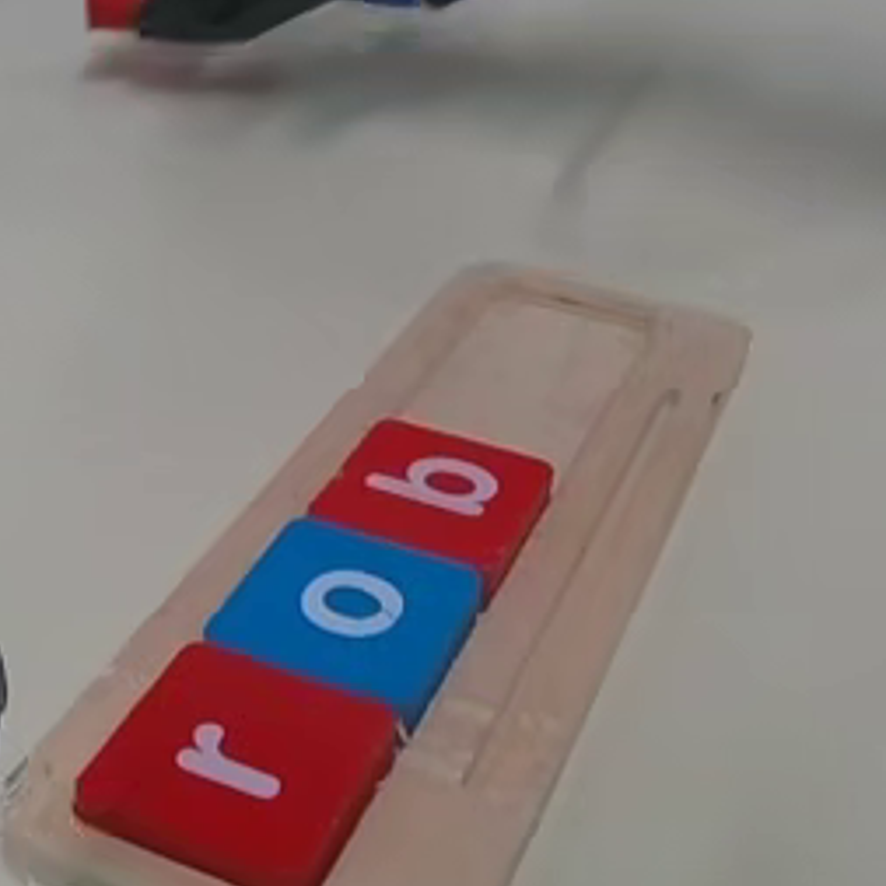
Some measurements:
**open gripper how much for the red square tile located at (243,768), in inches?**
Approximately 1.2 inches.

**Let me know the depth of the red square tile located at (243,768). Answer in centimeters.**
Somewhere near 16.9 centimeters.

